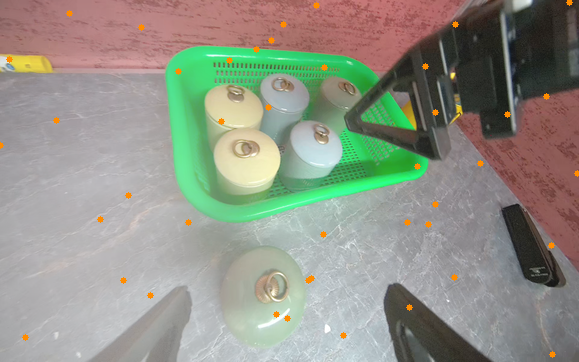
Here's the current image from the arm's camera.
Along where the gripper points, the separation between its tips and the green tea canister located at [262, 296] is 0.053 m.
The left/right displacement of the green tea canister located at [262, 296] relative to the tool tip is 0.021 m left.
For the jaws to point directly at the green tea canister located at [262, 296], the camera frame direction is down.
